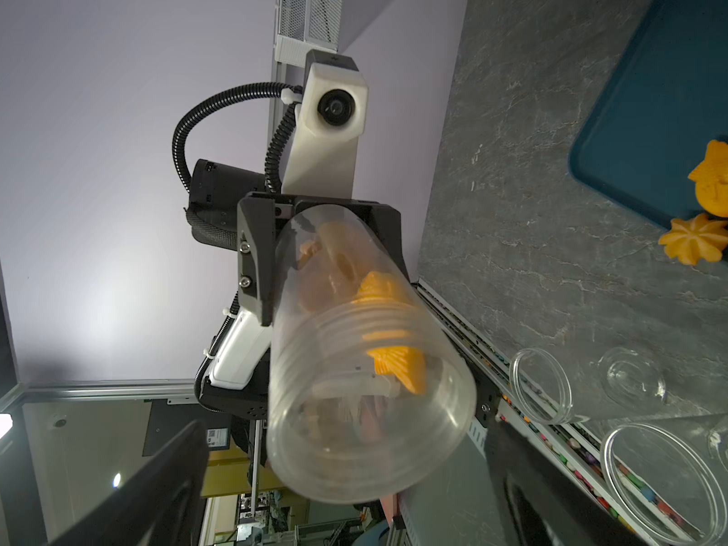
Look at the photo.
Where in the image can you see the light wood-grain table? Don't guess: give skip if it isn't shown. skip
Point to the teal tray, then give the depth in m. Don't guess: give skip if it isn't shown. (x=645, y=108), 0.33 metres
